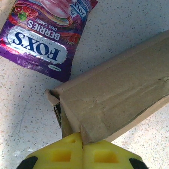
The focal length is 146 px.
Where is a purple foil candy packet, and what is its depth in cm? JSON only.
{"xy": [41, 36], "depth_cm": 23.3}
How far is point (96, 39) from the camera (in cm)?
28.7
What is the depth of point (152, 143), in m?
0.347
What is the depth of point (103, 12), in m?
0.285
